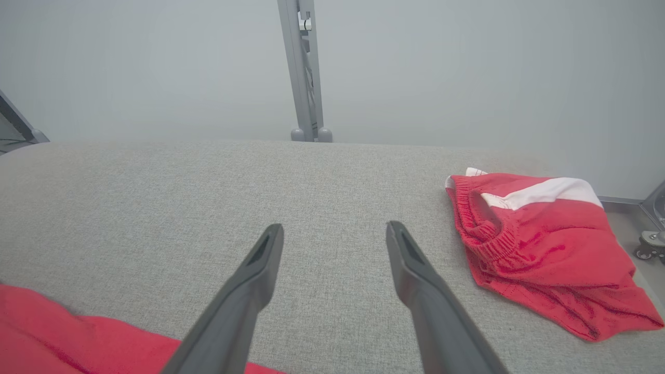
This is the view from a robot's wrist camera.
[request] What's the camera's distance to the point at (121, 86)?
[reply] around 693 millimetres
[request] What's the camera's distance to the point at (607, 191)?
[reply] around 675 millimetres
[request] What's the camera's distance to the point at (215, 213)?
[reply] around 295 millimetres
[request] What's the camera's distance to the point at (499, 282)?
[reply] around 210 millimetres
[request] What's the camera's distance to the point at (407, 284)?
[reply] around 82 millimetres
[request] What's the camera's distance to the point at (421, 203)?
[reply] around 297 millimetres
